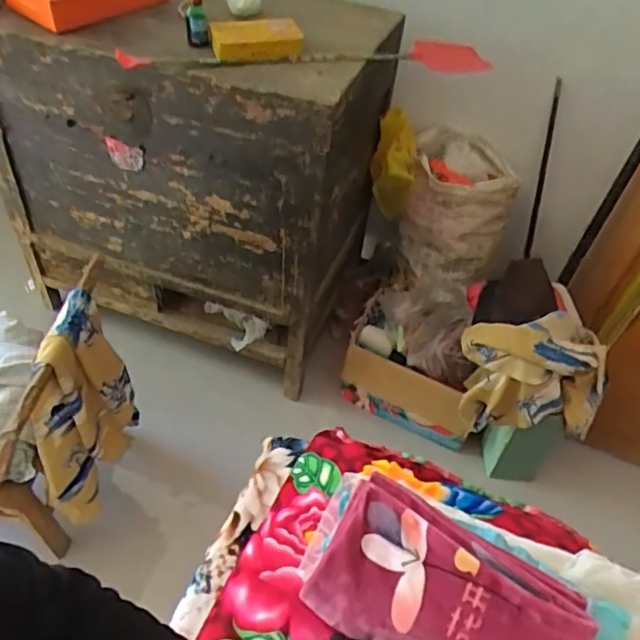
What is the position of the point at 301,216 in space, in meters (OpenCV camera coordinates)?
(-0.042, -0.238, 1.306)

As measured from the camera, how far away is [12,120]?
1489 mm

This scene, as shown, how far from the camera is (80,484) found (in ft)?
4.077

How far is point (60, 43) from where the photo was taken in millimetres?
1310

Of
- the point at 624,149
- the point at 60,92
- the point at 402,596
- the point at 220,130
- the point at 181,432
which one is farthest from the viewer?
the point at 181,432

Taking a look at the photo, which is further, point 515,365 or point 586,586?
point 515,365

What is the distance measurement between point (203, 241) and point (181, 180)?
162 millimetres

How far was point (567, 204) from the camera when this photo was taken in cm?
173.3

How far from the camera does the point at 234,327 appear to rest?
173.8 cm

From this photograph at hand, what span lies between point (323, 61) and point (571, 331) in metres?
0.850

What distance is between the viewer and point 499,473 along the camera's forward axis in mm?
1606

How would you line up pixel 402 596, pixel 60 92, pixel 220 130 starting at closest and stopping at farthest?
pixel 402 596, pixel 220 130, pixel 60 92

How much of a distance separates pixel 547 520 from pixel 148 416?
4.631ft

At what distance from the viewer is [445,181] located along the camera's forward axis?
1.566m

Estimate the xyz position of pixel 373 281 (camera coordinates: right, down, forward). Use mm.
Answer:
(166, -119, 1770)

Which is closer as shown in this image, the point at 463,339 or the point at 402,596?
the point at 402,596

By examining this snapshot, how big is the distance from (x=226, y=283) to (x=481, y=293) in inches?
25.66

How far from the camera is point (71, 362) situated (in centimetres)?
107.1

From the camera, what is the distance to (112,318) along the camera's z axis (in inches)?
72.21

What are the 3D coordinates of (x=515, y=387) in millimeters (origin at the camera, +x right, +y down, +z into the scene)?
(459, 158, 1354)

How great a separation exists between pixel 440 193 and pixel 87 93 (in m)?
0.920

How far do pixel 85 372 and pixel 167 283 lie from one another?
0.566 metres

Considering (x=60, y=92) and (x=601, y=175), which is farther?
(x=601, y=175)
